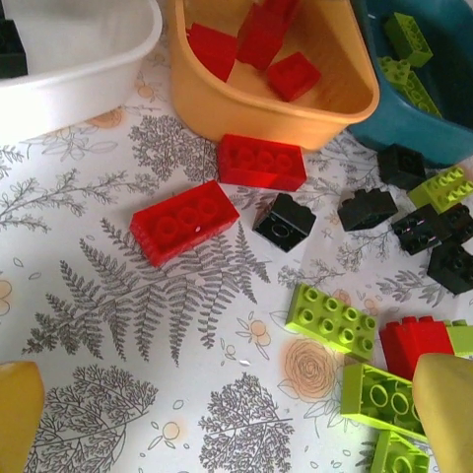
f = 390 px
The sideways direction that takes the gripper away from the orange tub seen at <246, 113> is left.
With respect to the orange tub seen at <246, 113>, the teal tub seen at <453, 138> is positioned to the right in the frame.
